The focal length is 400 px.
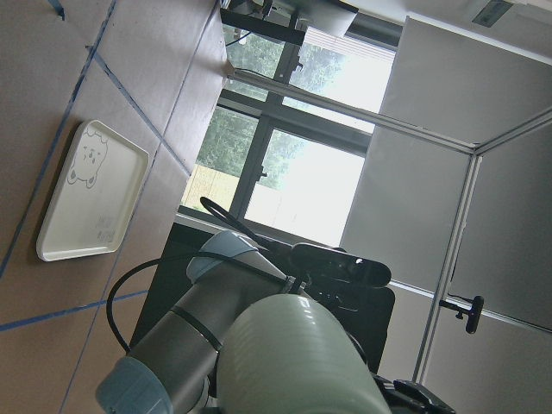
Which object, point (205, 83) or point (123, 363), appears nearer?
point (123, 363)

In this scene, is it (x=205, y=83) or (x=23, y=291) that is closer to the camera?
(x=23, y=291)

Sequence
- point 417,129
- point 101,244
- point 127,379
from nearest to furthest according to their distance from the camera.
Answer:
point 127,379, point 101,244, point 417,129

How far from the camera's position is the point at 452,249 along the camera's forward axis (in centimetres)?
135.1

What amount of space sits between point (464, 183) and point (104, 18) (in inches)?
48.77

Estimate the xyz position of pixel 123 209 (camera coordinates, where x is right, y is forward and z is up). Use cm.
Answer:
(-32.2, 84.8, 0.0)

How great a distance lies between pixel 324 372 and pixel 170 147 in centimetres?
97.4

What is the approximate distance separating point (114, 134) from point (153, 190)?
343mm

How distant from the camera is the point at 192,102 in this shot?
1109 mm

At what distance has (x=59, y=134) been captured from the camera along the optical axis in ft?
1.762

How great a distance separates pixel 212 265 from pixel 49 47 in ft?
1.037

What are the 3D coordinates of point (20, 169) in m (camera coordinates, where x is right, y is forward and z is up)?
(-0.308, 0.481, 0.048)

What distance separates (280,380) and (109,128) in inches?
24.17

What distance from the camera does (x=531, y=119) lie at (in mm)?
1141

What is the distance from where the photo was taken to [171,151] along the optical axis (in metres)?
1.056

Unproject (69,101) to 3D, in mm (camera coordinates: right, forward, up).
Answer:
(-277, 536, 145)

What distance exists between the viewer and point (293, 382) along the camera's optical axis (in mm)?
128

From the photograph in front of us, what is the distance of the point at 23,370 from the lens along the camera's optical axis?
64.1 cm

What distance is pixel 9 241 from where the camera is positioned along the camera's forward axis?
0.502 metres

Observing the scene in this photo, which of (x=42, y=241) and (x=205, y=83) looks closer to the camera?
(x=42, y=241)

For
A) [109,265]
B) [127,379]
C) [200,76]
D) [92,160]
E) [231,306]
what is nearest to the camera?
[127,379]

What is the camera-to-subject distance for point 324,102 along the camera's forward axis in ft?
4.411

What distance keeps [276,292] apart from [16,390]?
1.619ft
